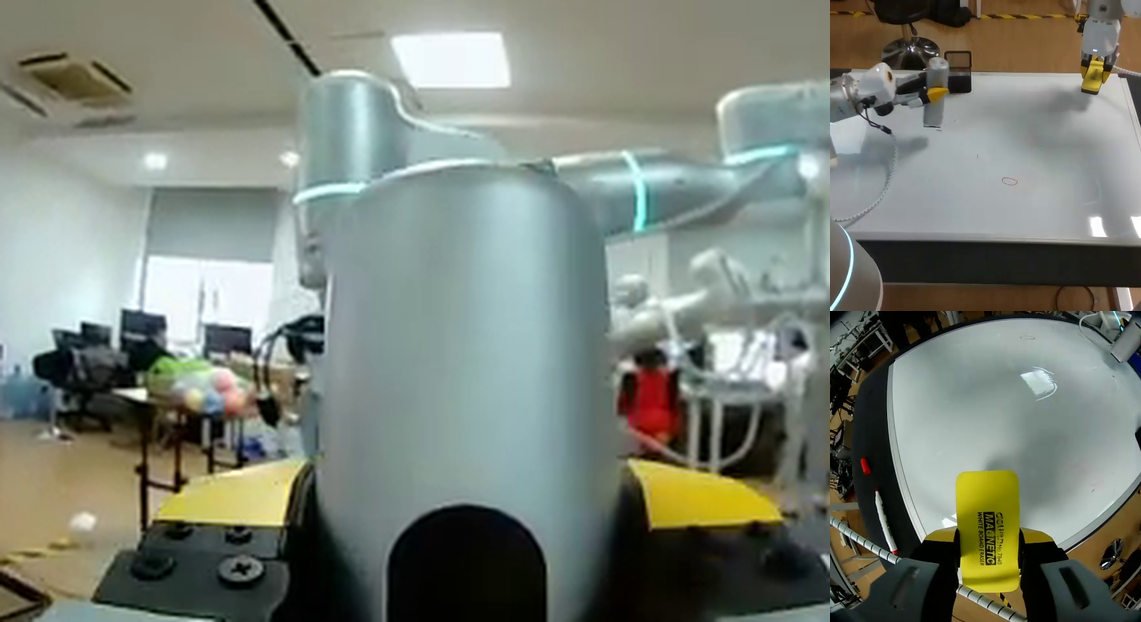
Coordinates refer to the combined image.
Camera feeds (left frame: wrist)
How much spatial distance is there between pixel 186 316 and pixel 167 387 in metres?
3.45

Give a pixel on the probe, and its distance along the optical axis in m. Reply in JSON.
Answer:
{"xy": [466, 445], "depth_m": 0.083}

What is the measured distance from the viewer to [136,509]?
3.01 metres

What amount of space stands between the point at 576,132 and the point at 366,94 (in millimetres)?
3862

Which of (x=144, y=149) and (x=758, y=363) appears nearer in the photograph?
(x=758, y=363)

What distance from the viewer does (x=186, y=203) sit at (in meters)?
5.56

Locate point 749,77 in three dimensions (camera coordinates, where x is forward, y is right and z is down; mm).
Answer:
(3098, 1988, -1342)

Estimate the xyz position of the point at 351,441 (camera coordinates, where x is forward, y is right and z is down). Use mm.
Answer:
(89, -9, 19)

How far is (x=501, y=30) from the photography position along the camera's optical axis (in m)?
2.96

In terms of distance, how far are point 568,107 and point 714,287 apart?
106.15 inches

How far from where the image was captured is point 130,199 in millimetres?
5821

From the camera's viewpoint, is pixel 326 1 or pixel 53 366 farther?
pixel 53 366

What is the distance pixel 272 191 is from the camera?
541.2cm

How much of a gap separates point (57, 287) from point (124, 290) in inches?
33.32

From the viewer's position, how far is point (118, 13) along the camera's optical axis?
2.83 metres

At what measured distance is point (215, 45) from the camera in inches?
127.52

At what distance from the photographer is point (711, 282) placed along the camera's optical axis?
58.43 inches

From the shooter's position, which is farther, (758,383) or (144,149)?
(144,149)
